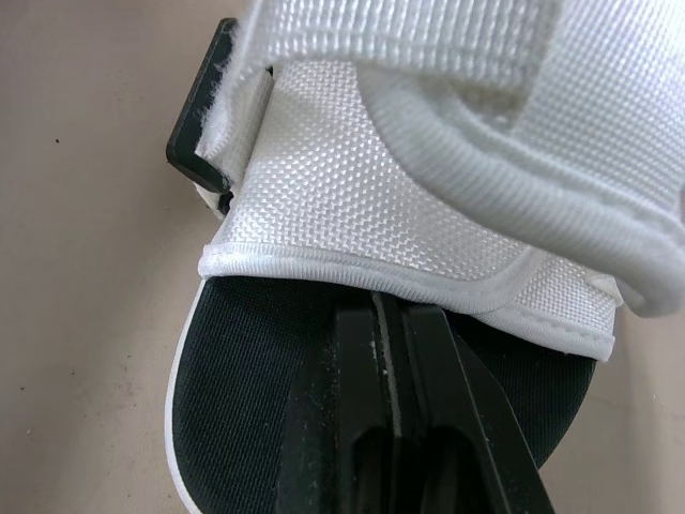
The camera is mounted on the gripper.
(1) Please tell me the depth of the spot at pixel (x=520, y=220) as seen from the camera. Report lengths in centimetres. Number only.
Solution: 6.2
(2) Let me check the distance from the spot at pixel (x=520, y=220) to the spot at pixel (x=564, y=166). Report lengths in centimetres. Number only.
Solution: 1.0
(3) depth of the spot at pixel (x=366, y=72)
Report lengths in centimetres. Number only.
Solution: 6.1
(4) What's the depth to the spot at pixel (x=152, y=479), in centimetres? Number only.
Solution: 8.8
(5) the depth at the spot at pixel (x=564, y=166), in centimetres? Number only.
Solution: 6.1
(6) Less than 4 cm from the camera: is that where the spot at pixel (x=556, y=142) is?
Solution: no
